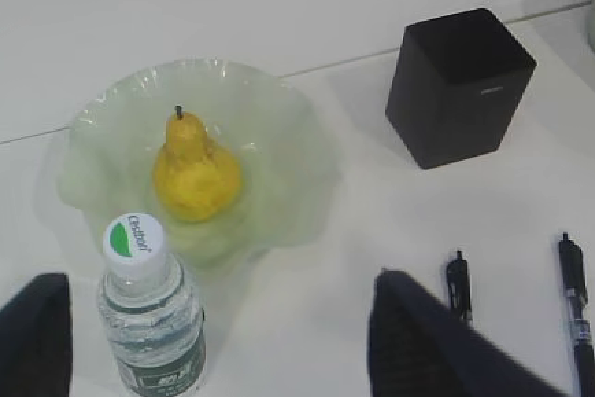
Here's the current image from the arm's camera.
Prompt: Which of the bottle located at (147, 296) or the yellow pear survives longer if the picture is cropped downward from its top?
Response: the bottle

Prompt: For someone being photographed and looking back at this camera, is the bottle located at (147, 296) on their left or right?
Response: right

